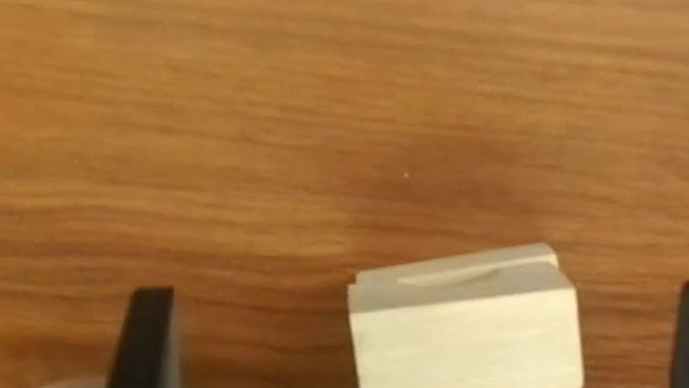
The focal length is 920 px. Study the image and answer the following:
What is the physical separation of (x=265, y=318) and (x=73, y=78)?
3.96 inches

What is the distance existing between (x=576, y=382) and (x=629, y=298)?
0.229 ft

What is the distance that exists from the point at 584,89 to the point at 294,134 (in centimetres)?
9.0

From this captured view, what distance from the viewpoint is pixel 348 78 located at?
0.290m

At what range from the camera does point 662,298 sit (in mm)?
304

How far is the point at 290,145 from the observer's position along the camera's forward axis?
0.294 meters

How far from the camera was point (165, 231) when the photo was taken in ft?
0.988

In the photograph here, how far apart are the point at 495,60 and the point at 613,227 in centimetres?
6.6

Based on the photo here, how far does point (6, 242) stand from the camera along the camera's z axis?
30.2 cm

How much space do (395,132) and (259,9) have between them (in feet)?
0.188

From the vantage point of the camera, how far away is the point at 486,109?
0.957 ft

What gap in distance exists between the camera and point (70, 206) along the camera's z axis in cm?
29.9

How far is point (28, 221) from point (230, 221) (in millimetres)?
68

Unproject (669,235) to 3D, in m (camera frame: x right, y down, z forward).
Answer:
(0.102, 0.013, 0.300)

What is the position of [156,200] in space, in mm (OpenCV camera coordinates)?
(-62, 2, 299)

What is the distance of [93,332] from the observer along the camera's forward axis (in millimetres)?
309

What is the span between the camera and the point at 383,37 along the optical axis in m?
0.287

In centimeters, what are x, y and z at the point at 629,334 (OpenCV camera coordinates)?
(9.3, 4.6, 30.7)
